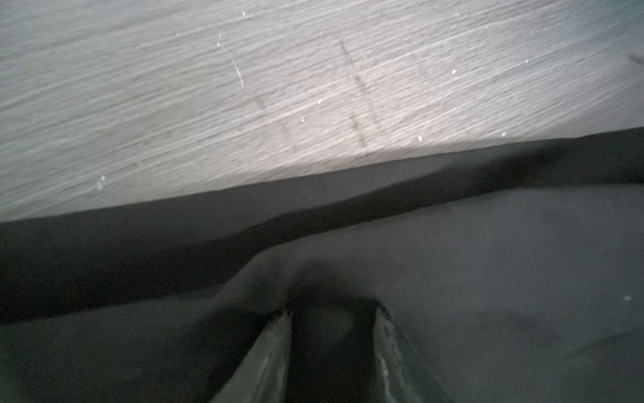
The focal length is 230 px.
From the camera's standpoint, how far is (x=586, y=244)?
10.9 centimetres

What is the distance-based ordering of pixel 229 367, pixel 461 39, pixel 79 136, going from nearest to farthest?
pixel 229 367 < pixel 79 136 < pixel 461 39

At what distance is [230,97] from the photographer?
121 mm

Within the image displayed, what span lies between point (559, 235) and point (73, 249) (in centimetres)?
21.8

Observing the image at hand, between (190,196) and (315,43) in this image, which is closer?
(190,196)

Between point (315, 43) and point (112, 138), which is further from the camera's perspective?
point (315, 43)

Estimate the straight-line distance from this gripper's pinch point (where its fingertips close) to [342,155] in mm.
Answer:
75

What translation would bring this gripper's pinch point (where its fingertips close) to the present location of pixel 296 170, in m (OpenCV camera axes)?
(-0.017, -0.062, 0.023)

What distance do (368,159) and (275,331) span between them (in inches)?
3.41

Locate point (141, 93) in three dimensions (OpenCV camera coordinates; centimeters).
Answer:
(-9.8, -4.8, 11.6)

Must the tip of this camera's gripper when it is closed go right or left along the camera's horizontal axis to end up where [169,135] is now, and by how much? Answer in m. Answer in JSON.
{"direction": "left", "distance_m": 0.081}

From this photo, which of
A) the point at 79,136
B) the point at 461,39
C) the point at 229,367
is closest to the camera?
the point at 229,367

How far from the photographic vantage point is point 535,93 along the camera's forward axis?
14.4 centimetres

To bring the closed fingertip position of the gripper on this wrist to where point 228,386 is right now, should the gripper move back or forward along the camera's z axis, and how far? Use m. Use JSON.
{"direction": "back", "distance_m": 0.037}

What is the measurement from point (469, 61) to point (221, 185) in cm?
16.4

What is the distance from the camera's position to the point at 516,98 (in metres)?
0.142

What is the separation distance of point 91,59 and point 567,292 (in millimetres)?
257

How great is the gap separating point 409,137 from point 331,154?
0.046 metres

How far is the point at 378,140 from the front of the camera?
0.126 metres

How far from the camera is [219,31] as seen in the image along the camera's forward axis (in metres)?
0.128

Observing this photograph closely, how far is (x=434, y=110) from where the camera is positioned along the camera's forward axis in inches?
5.25

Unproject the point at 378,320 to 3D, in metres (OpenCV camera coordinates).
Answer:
(0.019, 0.046, 0.087)

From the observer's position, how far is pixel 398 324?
9.9 centimetres

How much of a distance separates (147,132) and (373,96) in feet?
0.397

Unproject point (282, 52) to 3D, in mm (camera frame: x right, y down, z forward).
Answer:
(-28, -76, 130)

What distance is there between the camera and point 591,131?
5.63 inches

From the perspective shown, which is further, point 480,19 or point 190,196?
point 480,19
